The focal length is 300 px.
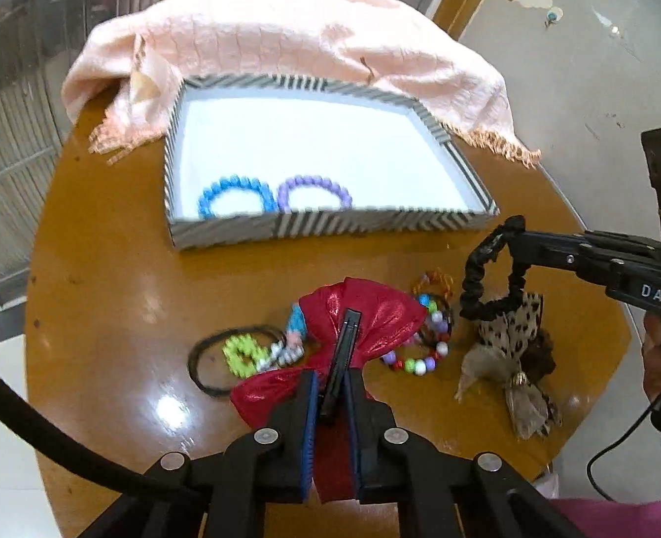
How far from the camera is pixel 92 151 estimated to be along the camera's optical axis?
0.785 ft

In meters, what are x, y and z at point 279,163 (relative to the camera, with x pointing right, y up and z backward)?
(-0.050, 0.104, -0.282)

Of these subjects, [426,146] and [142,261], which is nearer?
[142,261]

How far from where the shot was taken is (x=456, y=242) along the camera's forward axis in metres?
0.30

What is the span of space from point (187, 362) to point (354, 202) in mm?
202

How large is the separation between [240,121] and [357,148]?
13.7 centimetres

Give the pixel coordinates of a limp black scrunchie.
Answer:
[485, 284]

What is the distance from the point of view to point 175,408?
15.7 centimetres

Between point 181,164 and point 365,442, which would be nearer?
point 365,442

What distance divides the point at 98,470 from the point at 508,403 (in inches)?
11.20

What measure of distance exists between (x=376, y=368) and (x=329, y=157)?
21.8 centimetres

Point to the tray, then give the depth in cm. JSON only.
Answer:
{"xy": [323, 225], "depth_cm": 23.7}

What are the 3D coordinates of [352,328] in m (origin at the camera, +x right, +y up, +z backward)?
(0.010, -0.027, -0.137)

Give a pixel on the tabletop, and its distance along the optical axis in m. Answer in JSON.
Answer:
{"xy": [101, 313], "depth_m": 0.170}

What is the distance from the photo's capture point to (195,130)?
27.9 centimetres

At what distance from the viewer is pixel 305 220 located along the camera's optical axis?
0.730 feet

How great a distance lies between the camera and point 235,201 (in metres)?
0.24

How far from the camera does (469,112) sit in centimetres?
44.5

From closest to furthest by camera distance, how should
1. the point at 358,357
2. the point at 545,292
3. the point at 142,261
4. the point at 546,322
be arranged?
the point at 358,357 → the point at 142,261 → the point at 546,322 → the point at 545,292

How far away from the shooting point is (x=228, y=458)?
64mm

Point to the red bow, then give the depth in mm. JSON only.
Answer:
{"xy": [372, 324], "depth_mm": 147}
